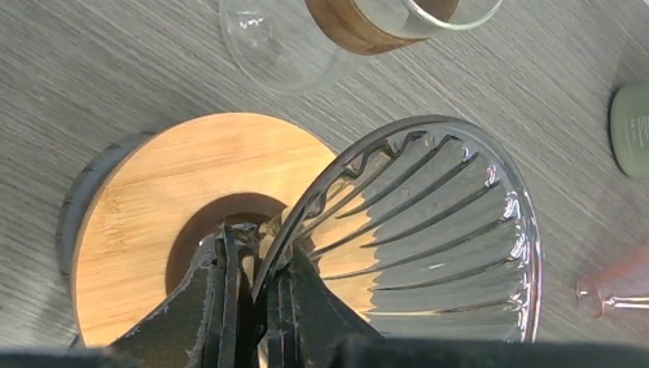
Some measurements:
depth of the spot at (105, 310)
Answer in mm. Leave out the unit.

176

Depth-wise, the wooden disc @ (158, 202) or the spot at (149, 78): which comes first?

wooden disc @ (158, 202)

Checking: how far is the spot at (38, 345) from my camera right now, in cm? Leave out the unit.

26.0

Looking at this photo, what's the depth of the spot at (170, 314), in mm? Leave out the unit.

90

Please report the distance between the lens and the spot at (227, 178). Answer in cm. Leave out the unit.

19.9

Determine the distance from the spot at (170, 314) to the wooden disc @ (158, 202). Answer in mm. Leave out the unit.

102

